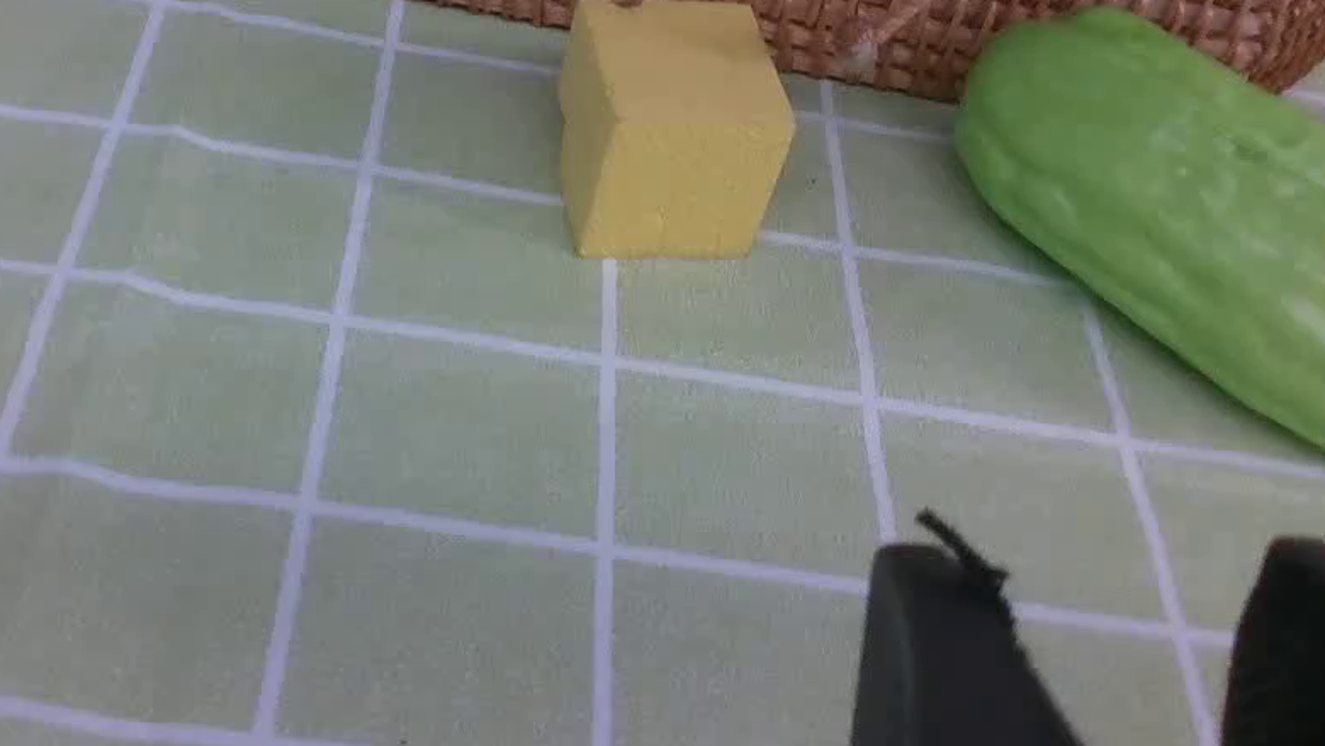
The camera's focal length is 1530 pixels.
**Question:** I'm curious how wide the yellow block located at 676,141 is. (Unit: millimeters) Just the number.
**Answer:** 44

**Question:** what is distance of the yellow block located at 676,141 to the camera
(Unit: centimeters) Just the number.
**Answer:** 27.0

